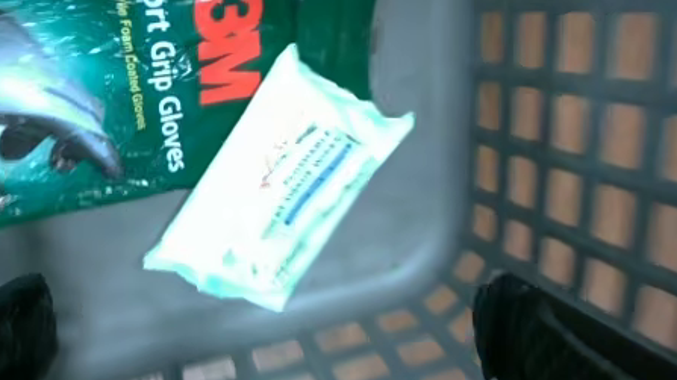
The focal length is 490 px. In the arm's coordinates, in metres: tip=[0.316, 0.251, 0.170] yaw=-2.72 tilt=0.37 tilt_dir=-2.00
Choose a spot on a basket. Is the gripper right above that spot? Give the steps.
Basket: at (565, 17)
Where the gripper would land: (186, 137)
Error right in the picture: about 0.151 m
Error up in the picture: about 0.055 m
Picture right, in the arm's axes = (cos(yaw), sin(yaw)) = (cos(-2.72), sin(-2.72)) = (-0.912, -0.409)
Picture up, in the arm's axes = (-sin(yaw), cos(yaw)) = (0.409, -0.912)
Move = error right * picture right + error up * picture up = 0.151 * (-0.912, -0.409) + 0.055 * (0.409, -0.912) = (-0.115, -0.112) m
New position = tip + move = (0.316, 0.251) + (-0.115, -0.112) = (0.201, 0.139) m
Distance to move = sqrt((-0.115)^2 + (-0.112)^2) = 0.161 m
Lined up (within 0.02 m)? 0.161 >= 0.02, so no
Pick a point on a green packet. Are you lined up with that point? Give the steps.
Green packet: at (34, 46)
Where the gripper would land: (186, 137)
Error right in the picture: about -0.058 m
Error up in the picture: about 0.042 m
Picture right, in the arm's axes = (cos(yaw), sin(yaw)) = (cos(-2.72), sin(-2.72)) = (-0.912, -0.409)
Picture up, in the arm's axes = (-sin(yaw), cos(yaw)) = (0.409, -0.912)
Move = error right * picture right + error up * picture up = -0.058 * (-0.912, -0.409) + 0.042 * (0.409, -0.912) = (0.070, -0.015) m
New position = tip + move = (0.316, 0.251) + (0.070, -0.015) = (0.386, 0.236) m
Distance to move = sqrt(0.070^2 + (-0.015)^2) = 0.072 m
Lined up (within 0.02 m)? 0.072 >= 0.02, so no
